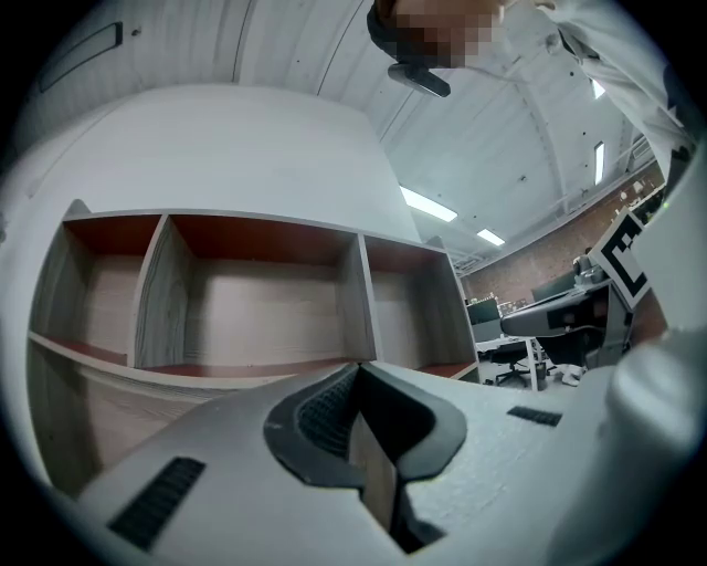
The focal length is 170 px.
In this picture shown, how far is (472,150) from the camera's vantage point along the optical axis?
1.403 m

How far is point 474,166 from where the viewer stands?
1583 millimetres

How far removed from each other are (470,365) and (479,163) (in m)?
2.454

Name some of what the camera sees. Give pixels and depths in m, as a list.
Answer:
- shelf [255, 289]: 0.290 m

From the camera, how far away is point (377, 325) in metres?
0.238

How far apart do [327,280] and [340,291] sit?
4.5 cm

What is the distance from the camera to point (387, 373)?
0.089m

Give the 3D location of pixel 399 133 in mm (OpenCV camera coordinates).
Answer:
(451, -1544, 1355)

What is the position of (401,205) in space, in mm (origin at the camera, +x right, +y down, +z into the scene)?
(192, -322, 648)

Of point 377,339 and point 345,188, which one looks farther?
point 345,188

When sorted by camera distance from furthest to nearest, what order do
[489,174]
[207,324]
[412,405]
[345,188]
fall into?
[489,174], [345,188], [207,324], [412,405]

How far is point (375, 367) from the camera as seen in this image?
0.320ft

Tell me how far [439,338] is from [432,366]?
7.4cm

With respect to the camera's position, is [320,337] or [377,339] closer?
[377,339]

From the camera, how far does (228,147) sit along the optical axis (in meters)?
0.398

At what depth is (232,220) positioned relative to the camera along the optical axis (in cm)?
21.4

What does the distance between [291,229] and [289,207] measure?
0.204 m

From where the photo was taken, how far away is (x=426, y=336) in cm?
42.5
